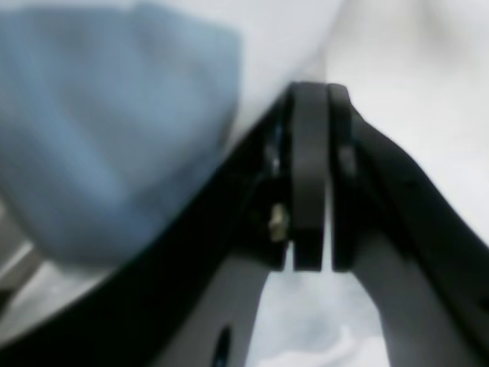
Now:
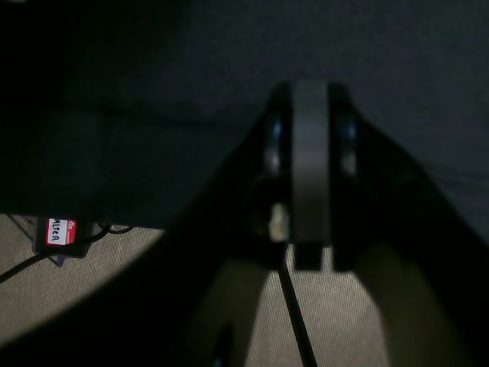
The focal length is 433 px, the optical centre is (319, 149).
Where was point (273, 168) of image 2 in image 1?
on the gripper
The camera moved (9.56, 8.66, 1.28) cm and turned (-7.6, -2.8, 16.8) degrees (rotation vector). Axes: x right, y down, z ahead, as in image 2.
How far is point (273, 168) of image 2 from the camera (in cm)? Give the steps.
Match in image 1: it moves with the camera, so can't triangulate
Depth ≈ 8.7 cm
